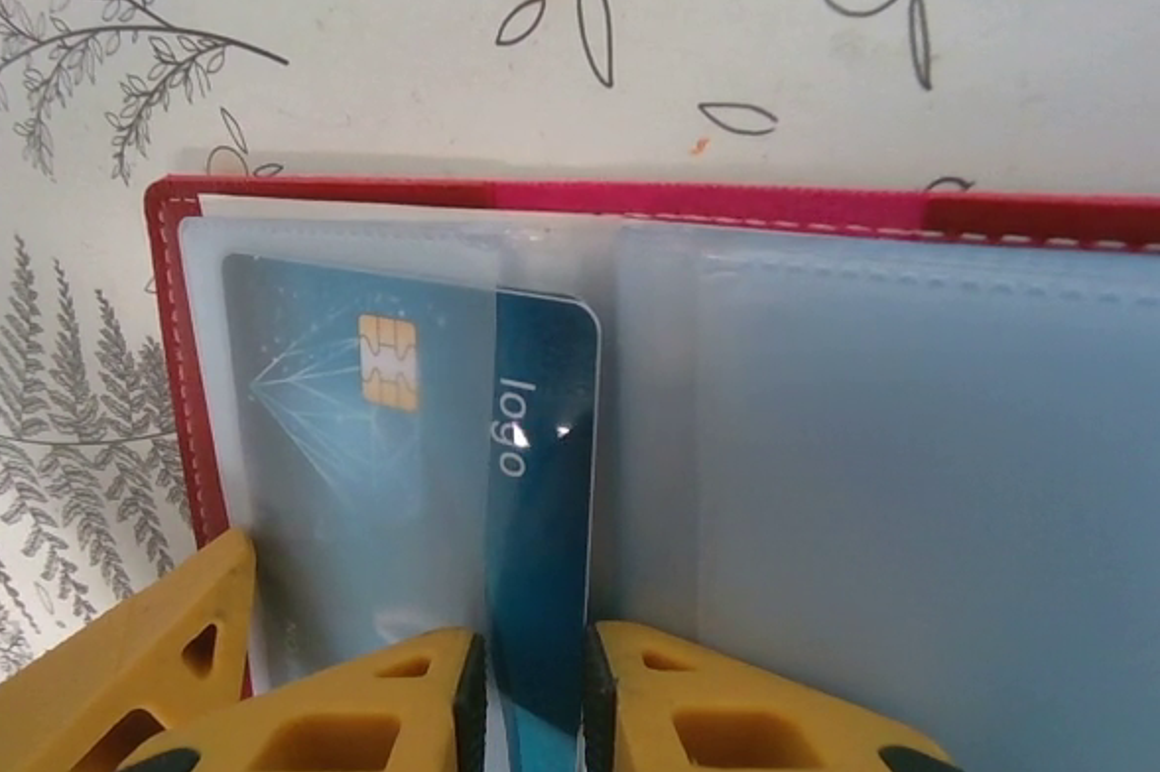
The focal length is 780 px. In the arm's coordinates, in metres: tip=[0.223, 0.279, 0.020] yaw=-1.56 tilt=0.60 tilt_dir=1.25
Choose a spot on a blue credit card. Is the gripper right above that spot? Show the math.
Blue credit card: at (418, 509)
Where the gripper would land: (536, 663)
Offset right in the picture ~ -0.015 m
Offset up in the picture ~ 0.017 m
Picture right, in the arm's axes = (cos(yaw), sin(yaw)) = (cos(-1.56), sin(-1.56)) = (0.011, -1.000)
Picture up, in the arm's axes = (-sin(yaw), cos(yaw)) = (1.000, 0.011)
Move = offset right * picture right + offset up * picture up = -0.015 * (0.011, -1.000) + 0.017 * (1.000, 0.011) = (0.017, 0.015) m
Target = tip + move = (0.223, 0.279) + (0.017, 0.015) = (0.240, 0.294) m
Length of the move = sqrt(0.017**2 + 0.015**2) = 0.023 m
Lined up (within 0.02 m)? 0.023 >= 0.02, so no
